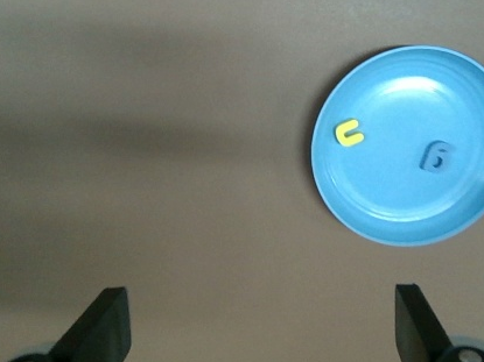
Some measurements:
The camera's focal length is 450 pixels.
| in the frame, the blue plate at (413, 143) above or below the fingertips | above |
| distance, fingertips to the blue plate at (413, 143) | 31.1 cm |
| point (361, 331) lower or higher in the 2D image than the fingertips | lower |
